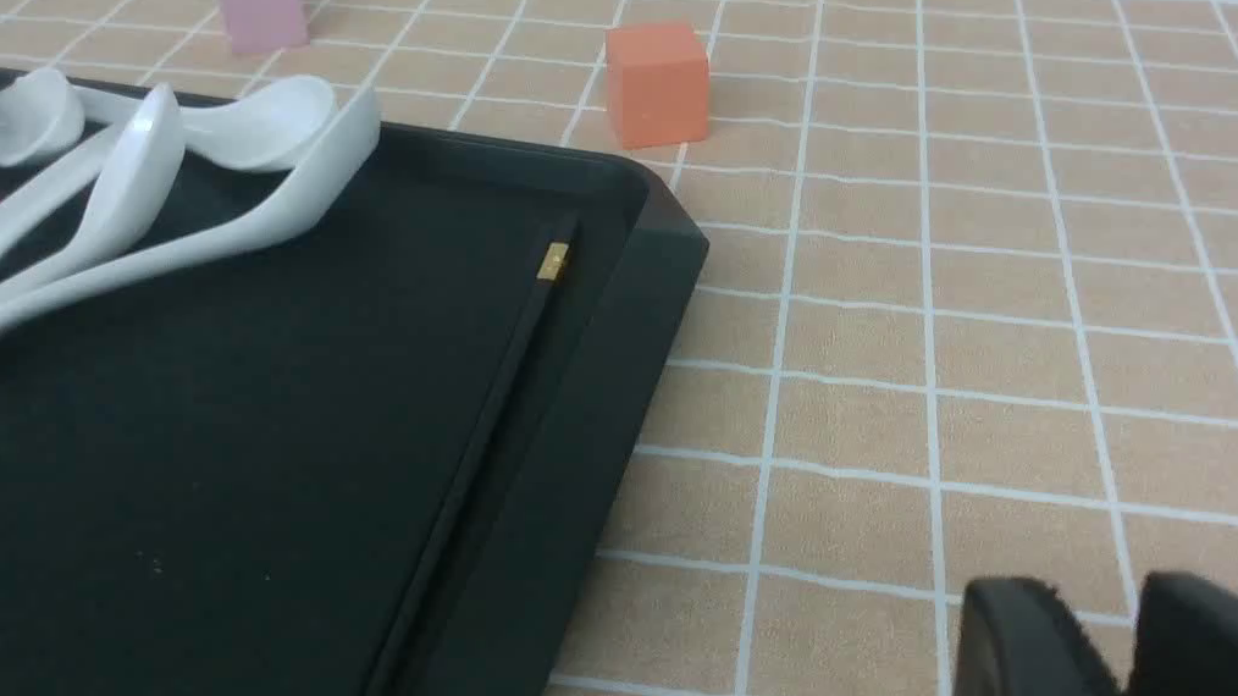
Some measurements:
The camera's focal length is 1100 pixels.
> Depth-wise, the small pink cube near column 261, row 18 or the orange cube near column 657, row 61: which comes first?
orange cube
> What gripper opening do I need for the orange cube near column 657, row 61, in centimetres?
4.0
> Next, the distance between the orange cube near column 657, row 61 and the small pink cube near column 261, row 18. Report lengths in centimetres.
19.5
